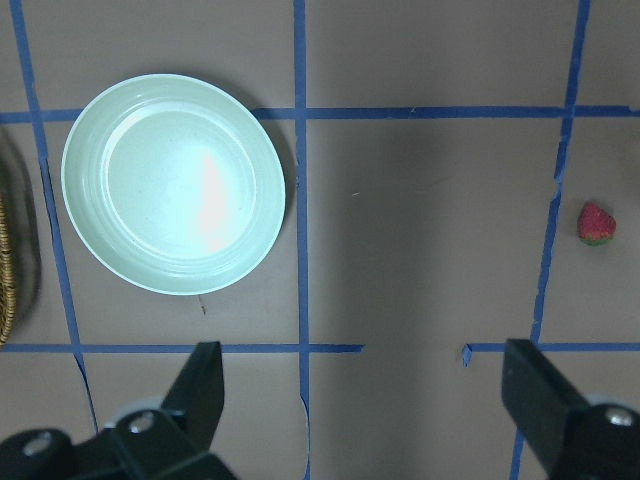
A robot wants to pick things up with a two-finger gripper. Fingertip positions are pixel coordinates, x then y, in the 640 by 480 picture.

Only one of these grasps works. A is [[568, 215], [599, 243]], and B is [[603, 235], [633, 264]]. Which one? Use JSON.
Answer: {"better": "A", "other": "misses"}

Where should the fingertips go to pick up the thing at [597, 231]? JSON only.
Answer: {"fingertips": [[563, 248], [620, 202]]}

